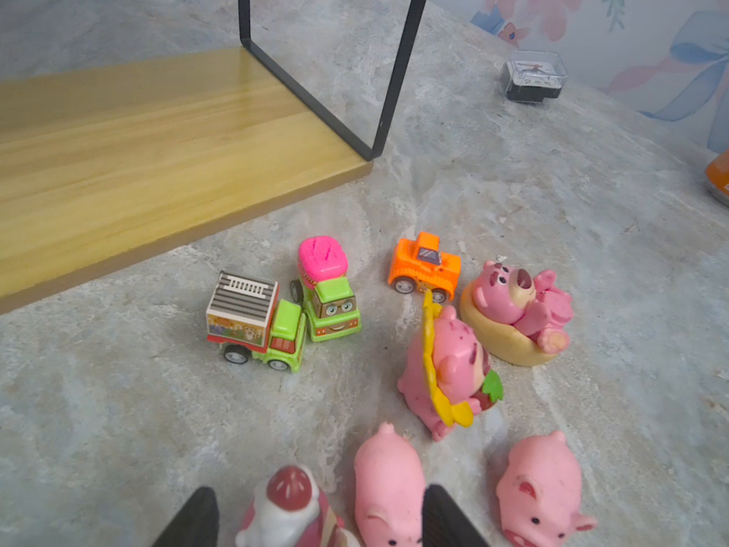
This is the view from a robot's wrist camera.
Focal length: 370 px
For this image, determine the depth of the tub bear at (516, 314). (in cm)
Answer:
approx. 22.1 centimetres
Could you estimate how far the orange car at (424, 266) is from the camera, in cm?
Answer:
approx. 23.6 centimetres
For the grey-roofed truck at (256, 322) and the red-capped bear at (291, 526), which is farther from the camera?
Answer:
the grey-roofed truck
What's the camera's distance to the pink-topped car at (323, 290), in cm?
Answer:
approx. 19.4 centimetres
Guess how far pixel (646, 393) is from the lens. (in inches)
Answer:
approx. 9.8 inches
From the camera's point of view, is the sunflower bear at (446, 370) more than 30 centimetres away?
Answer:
no
